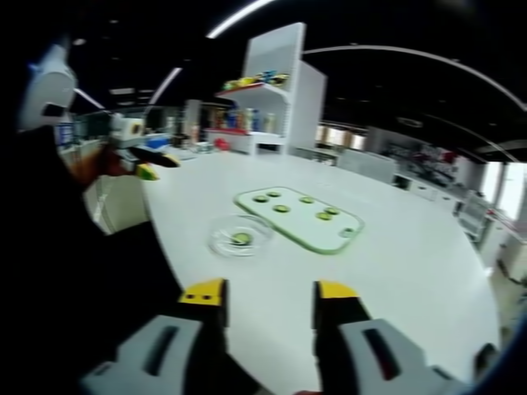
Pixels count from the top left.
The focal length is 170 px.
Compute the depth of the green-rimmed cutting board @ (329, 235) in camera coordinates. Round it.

0.32 meters.

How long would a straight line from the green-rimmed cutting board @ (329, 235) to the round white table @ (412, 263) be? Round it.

0.19 meters.

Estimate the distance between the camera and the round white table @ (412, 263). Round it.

0.24 meters.

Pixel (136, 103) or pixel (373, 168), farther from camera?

Pixel (136, 103).

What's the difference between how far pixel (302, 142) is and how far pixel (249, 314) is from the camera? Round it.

3.11 meters.

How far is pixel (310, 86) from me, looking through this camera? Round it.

2.99 meters.

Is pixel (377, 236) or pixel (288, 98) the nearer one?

Pixel (377, 236).

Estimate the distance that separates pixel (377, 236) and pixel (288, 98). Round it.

1.28 meters.

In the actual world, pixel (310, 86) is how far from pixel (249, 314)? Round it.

3.84 meters.

